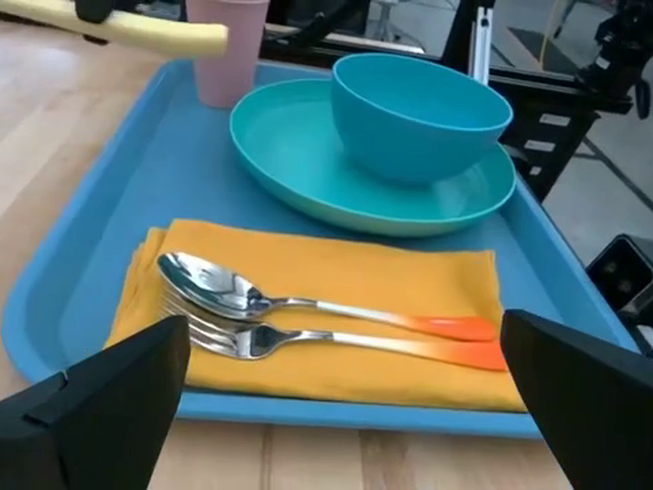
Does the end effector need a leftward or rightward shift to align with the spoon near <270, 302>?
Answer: left
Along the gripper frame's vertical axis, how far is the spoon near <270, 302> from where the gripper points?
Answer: 6.4 centimetres down
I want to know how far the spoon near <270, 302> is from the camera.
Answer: roughly 26.3 centimetres
